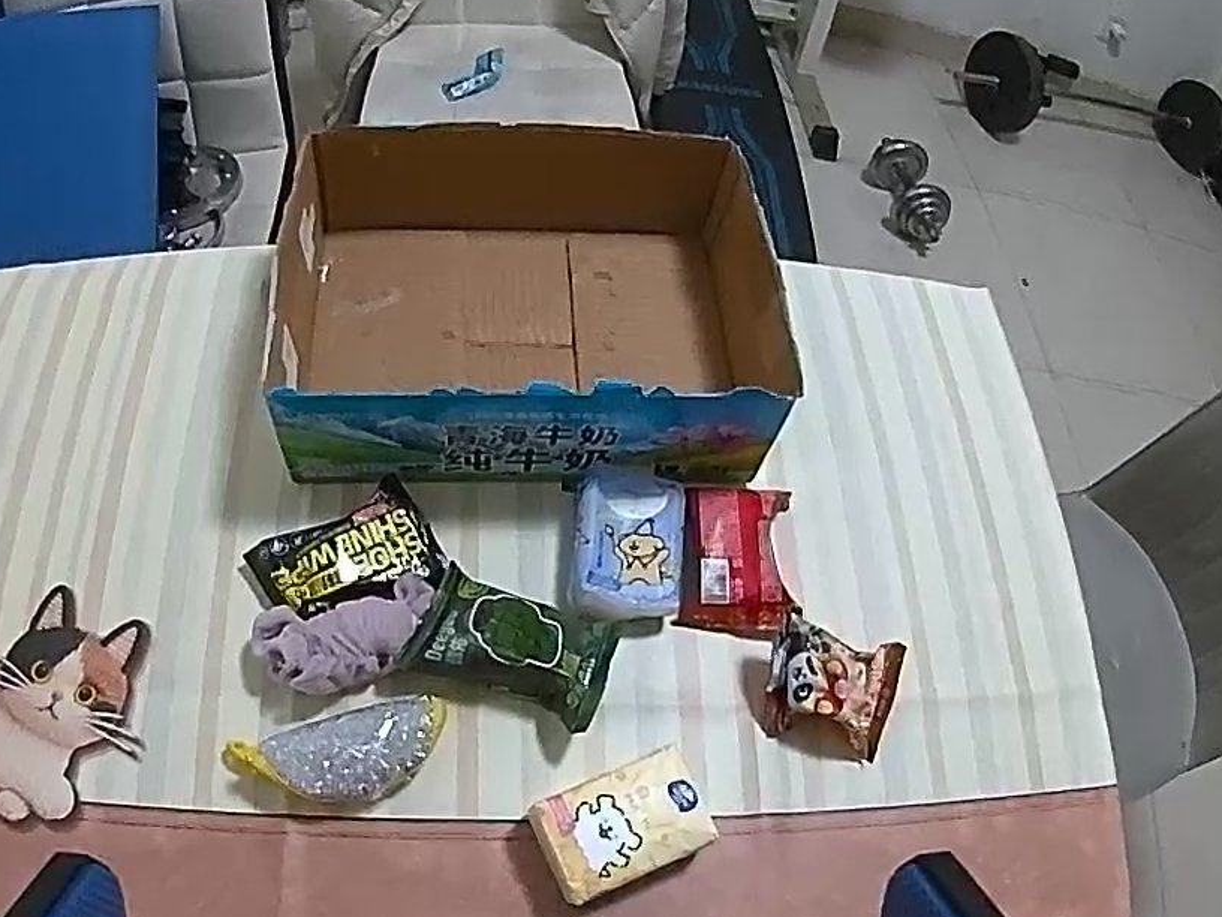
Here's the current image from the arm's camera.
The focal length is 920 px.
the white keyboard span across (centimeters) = not in view
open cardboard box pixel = <524, 448>
